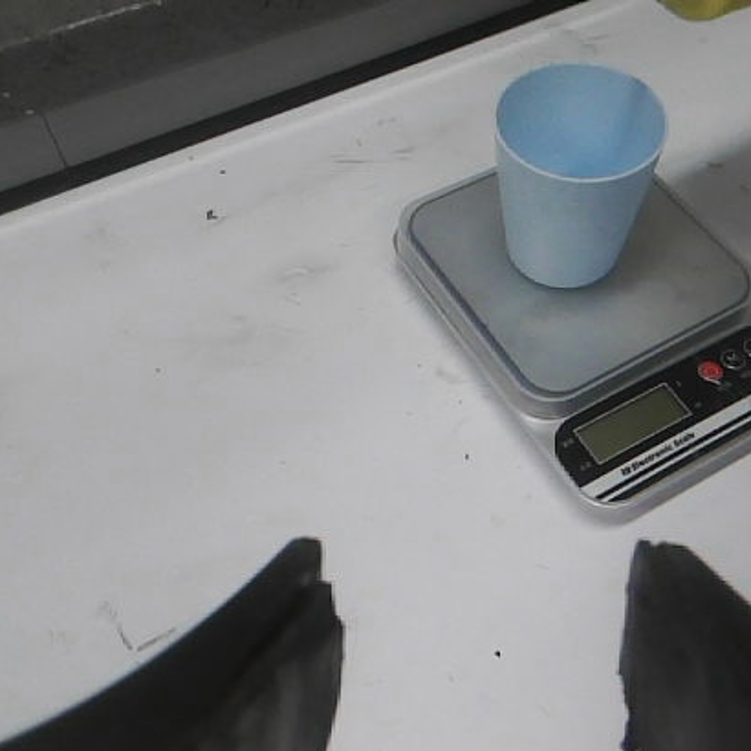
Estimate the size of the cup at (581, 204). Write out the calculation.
Physical span ~ 9.9 cm
Edges: (581, 65), (581, 284)
Span in pixels = 284 - 65 = 219 px
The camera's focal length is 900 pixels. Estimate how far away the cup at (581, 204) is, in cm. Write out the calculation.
Depth = focal length * physical span / span in pixels = 900 * 9.9 / 219 = 40.7 cm
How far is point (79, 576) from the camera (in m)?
0.391
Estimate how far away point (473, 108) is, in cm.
57.4
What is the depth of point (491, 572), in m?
0.397
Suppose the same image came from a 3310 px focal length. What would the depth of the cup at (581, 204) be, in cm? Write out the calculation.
Depth = focal length * physical span / span in pixels = 3310 * 9.9 / 219 = 149.6 cm
